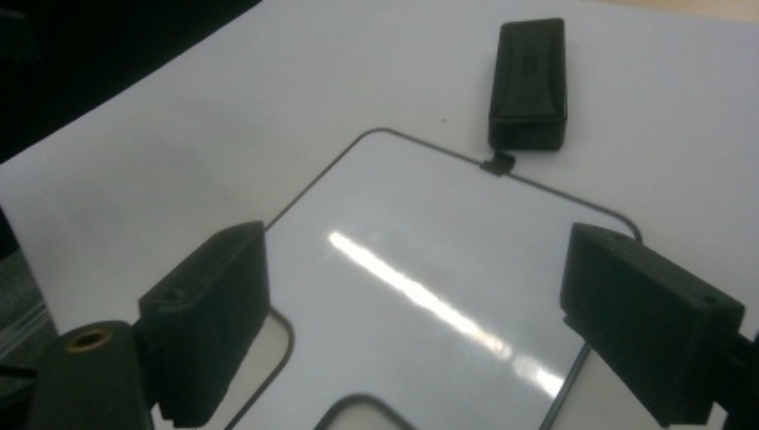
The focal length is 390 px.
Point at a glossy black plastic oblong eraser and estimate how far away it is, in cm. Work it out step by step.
Pixel: (528, 99)
Edges: (494, 84), (564, 84)
Apparent span = 564 - 494 = 70 px
Real span: about 4.6 cm
Distance = focal length * real span / apparent span = 390 * 4.6 / 70 = 25.6 cm
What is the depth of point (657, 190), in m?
0.234
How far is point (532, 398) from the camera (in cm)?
17.8
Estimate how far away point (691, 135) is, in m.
0.253
